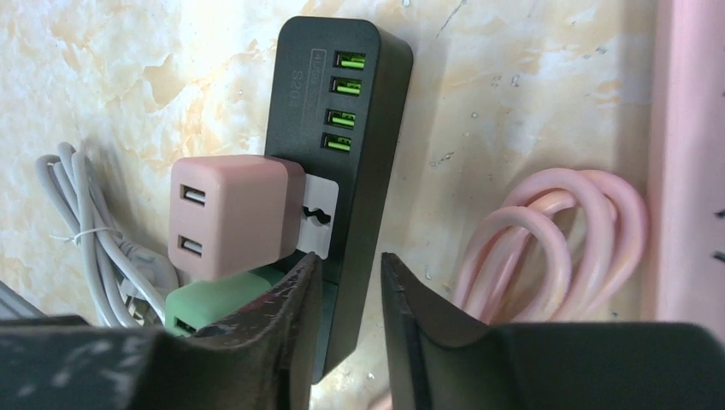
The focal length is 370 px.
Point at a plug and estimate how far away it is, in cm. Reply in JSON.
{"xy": [238, 192], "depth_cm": 12.2}
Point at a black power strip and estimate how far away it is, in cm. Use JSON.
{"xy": [343, 66], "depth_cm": 14.0}
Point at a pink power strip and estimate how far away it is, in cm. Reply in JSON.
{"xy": [683, 298], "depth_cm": 10.2}
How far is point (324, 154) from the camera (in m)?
0.15
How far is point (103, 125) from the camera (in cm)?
27.4
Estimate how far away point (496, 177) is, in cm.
14.8
